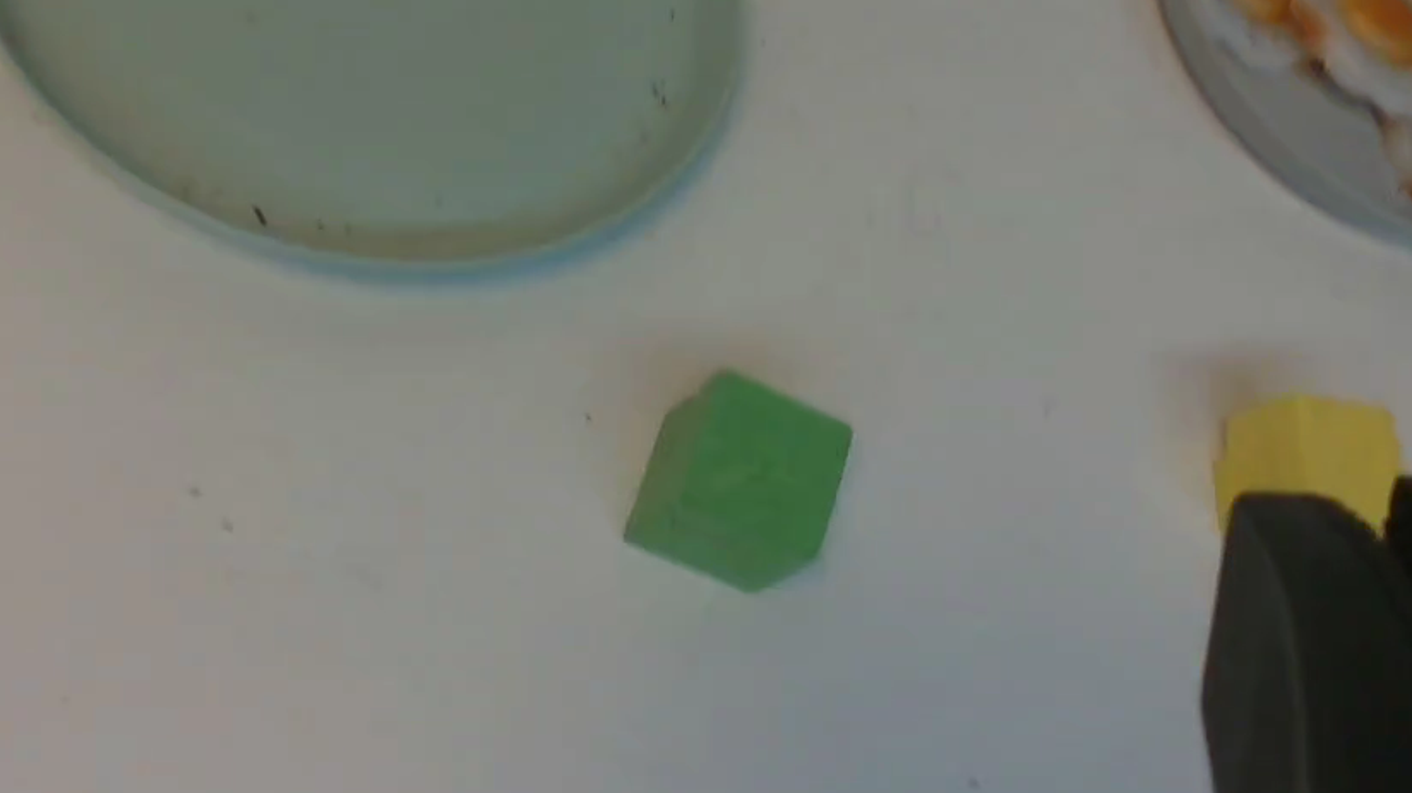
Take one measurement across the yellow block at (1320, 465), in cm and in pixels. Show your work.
Actual size ≈ 4.8 cm
Edge pixels: (1214, 465), (1402, 465)
Apparent size = 1402 − 1214 = 188 px
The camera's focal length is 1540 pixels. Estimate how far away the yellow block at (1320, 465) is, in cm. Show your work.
Distance = focal length × actual size / apparent size = 1540 × 4.8 / 188 = 39.3 cm
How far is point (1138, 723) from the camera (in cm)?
38.4
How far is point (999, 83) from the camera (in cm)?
46.3
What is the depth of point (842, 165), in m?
0.421
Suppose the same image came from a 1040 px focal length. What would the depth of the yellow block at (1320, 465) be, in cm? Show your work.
Distance = focal length × actual size / apparent size = 1040 × 4.8 / 188 = 26.6 cm
